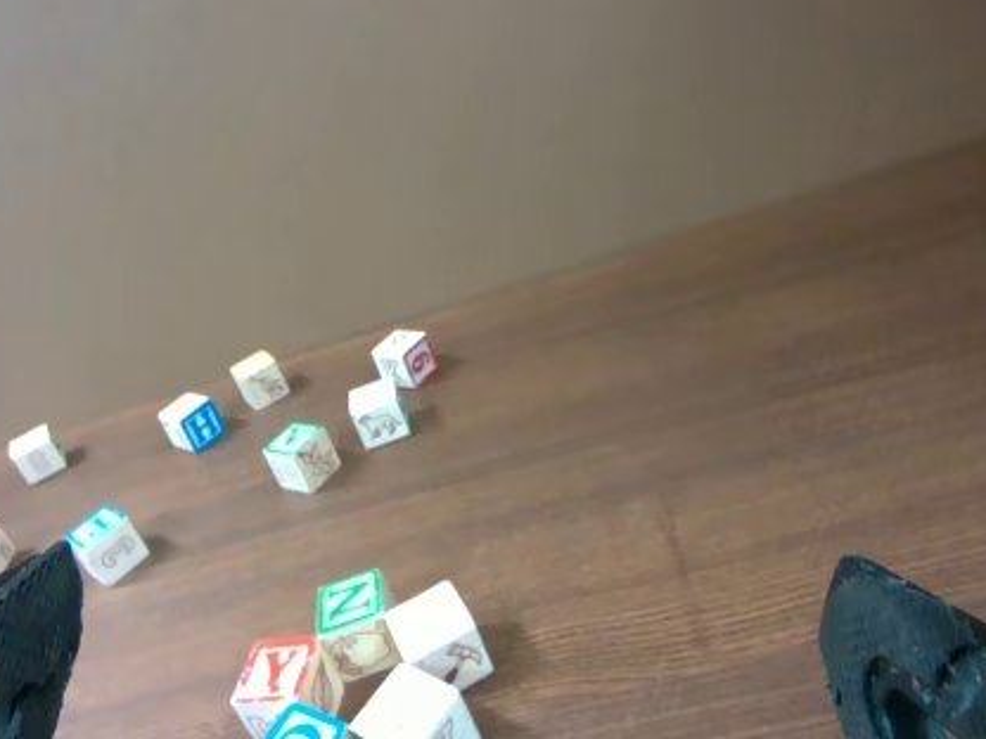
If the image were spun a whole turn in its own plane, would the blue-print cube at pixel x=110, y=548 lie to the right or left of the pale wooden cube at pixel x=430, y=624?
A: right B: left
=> B: left
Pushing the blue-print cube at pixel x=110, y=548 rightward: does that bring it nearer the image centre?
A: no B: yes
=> B: yes
